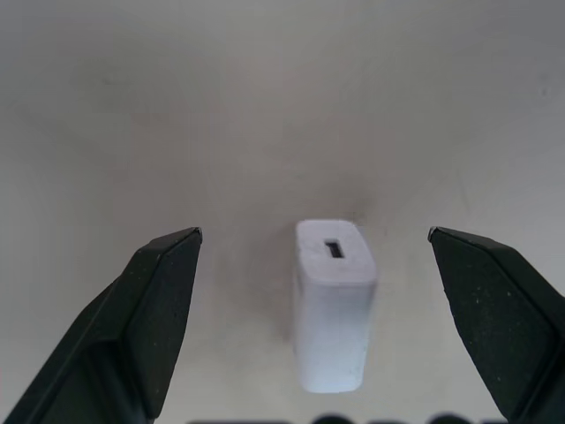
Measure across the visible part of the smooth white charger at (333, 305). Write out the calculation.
True size: about 5.6 cm
Endpoints: (330, 393), (337, 220)
Size in the image = sqrt((337 - 330)^2 + (393 - 220)^2) = 173 px
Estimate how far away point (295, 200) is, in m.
0.12
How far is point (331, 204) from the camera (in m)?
0.12
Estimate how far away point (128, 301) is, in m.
0.06
